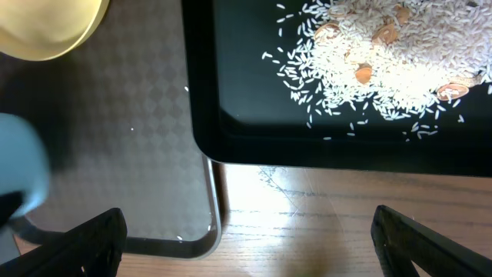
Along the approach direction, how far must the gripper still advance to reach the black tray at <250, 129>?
13.9 cm
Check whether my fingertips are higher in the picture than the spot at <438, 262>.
yes
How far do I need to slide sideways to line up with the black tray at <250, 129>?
right 0.5 cm
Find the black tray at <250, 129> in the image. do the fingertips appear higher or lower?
lower
